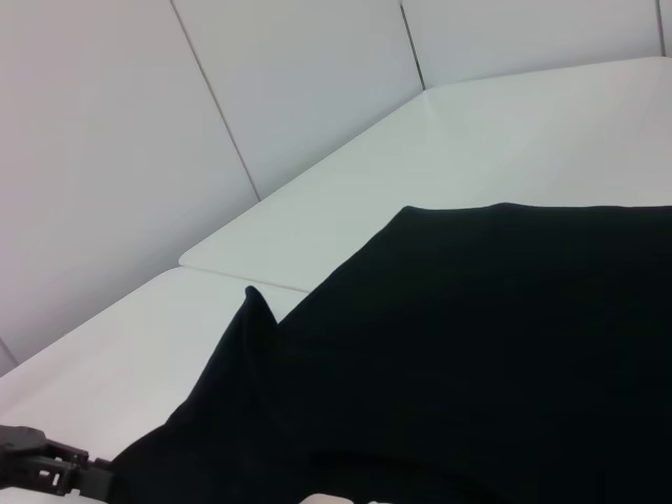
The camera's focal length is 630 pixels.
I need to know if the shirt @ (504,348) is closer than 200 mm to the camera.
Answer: No
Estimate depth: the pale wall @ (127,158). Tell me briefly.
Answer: The depth is 818 mm.
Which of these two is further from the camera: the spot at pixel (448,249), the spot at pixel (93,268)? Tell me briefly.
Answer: That would be the spot at pixel (93,268).
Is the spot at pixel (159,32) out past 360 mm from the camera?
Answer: Yes
